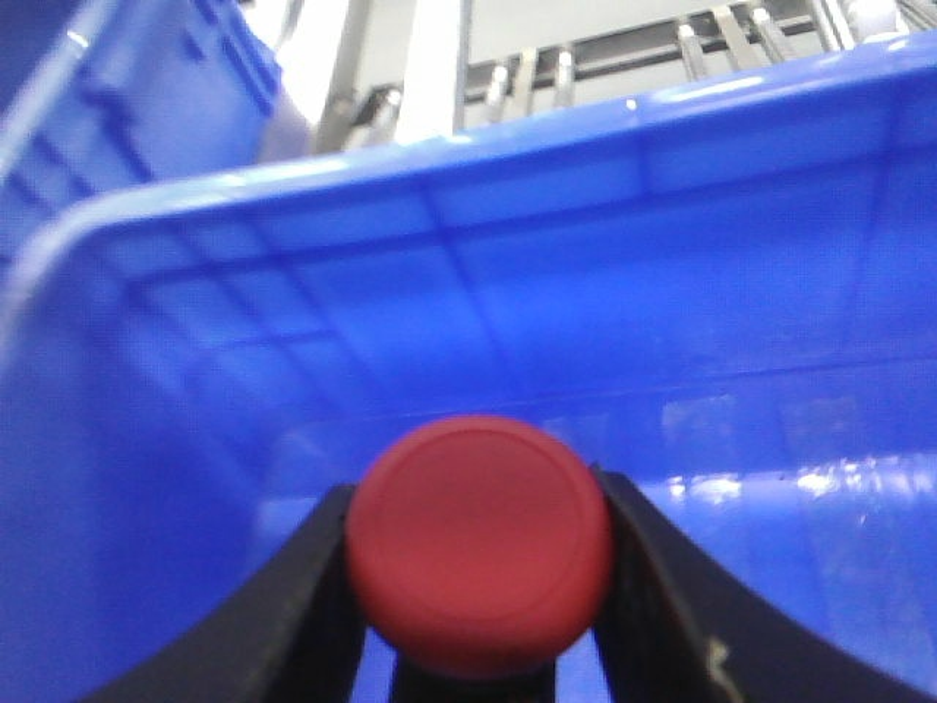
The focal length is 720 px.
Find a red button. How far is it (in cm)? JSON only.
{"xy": [479, 530], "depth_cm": 9.0}
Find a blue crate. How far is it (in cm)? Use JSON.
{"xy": [681, 279], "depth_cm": 25.8}
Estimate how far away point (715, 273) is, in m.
0.255
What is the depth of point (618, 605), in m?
0.099
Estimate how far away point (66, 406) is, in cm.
24.6
